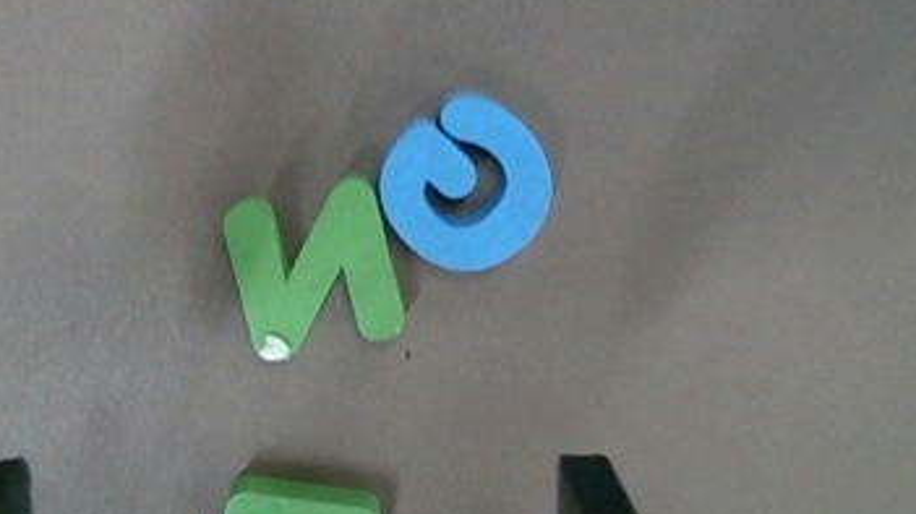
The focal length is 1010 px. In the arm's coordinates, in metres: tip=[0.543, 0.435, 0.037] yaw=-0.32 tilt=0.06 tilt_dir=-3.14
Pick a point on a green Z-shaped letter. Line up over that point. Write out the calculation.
Green Z-shaped letter: at (345, 243)
Spot straight below the gripper: (315, 385)
Error right in the picture ~ 0.007 m
Error up in the picture ~ 0.031 m
Picture right, in the arm's axes = (cos(yaw), sin(yaw)) = (cos(-0.32), sin(-0.32)) = (0.949, -0.315)
Picture up, in the arm's axes = (-sin(yaw), cos(yaw)) = (0.315, 0.949)
Move = error right * picture right + error up * picture up = 0.007 * (0.949, -0.315) + 0.031 * (0.315, 0.949) = (0.016, 0.027) m
Target = tip + move = (0.543, 0.435) + (0.016, 0.027) = (0.559, 0.462) m
Distance to move = sqrt(0.016**2 + 0.027**2) = 0.031 m
Already lined up (within 0.02 m)? 0.031 >= 0.02, so no
